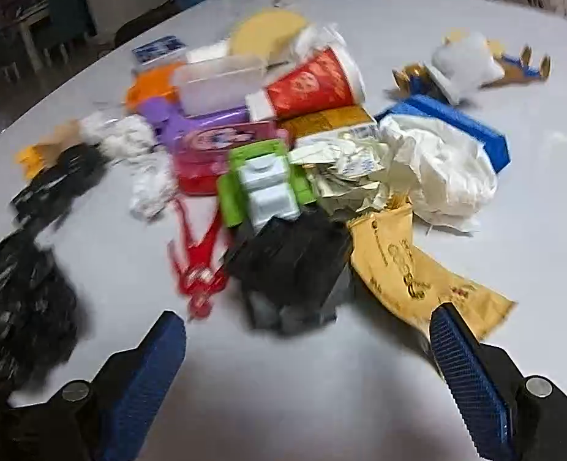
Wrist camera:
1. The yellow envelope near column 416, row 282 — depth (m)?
~0.139m
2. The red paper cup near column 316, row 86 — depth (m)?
~0.242m
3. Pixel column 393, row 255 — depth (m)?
~0.148m
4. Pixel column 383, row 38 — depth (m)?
~0.352m
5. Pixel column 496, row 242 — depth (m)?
~0.158m
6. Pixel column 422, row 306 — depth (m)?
~0.132m
